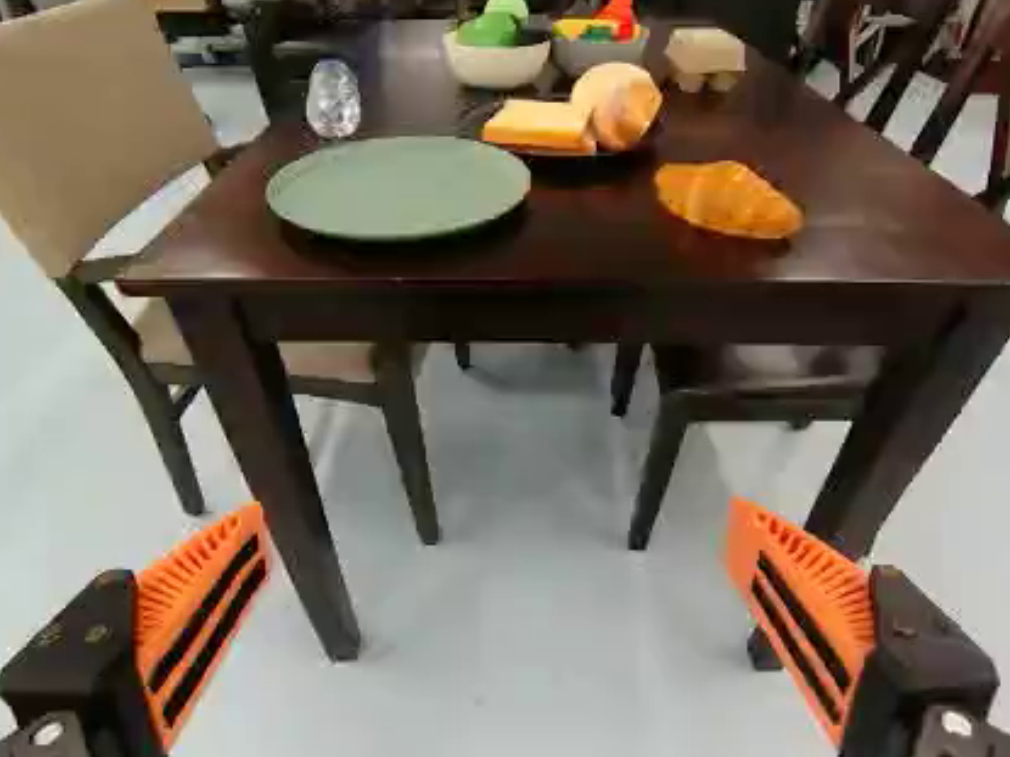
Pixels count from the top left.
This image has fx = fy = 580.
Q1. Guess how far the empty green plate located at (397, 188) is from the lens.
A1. 577 millimetres

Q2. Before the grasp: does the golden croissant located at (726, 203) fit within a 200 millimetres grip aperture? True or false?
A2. True

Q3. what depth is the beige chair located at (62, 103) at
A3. 749 millimetres

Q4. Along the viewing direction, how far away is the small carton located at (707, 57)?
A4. 832 millimetres

